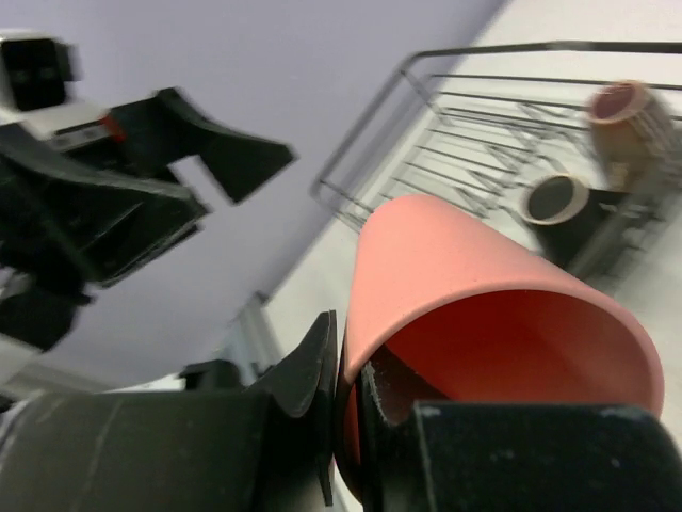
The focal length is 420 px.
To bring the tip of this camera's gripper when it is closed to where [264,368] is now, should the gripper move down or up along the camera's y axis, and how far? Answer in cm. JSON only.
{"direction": "down", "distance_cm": 14.8}

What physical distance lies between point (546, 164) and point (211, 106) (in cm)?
46.8

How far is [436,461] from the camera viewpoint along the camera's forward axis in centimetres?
3.3

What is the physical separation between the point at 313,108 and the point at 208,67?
168mm

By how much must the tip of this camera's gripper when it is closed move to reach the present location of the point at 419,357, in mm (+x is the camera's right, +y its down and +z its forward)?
(29, 20, 17)

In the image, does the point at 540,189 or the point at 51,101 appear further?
the point at 540,189

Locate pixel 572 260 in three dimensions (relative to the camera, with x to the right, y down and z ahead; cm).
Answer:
(17.6, -0.1, 32.9)

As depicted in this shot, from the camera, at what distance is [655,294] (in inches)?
13.16

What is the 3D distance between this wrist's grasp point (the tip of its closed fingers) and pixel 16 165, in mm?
198

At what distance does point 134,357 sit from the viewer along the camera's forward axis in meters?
0.768

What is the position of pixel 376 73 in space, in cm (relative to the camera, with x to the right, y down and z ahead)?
(4.5, -31.2, 68.8)

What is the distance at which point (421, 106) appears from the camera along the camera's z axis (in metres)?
0.743

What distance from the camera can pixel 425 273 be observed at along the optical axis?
9.9 cm

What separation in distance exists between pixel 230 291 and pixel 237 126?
0.300 meters

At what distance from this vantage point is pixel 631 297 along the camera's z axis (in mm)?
346

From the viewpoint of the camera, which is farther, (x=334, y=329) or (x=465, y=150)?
(x=465, y=150)

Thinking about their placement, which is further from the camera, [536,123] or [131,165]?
[536,123]

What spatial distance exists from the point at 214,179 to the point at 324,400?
0.867ft

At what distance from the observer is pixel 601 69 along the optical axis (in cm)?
47.8

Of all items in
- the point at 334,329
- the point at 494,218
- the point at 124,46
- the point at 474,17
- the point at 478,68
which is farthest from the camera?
the point at 474,17

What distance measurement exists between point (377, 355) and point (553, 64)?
57.6cm

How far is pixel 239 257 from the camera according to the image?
2.471 ft

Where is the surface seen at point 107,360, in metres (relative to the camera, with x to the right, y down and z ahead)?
(-0.438, 0.176, 0.750)

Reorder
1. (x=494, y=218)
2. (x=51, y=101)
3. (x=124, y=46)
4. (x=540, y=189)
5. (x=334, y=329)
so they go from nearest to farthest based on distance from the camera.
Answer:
(x=334, y=329), (x=51, y=101), (x=540, y=189), (x=494, y=218), (x=124, y=46)

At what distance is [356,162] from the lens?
2.462ft

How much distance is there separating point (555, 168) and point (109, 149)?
0.432 m

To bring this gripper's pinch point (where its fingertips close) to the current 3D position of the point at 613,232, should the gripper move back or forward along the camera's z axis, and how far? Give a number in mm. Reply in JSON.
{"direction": "forward", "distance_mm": 120}
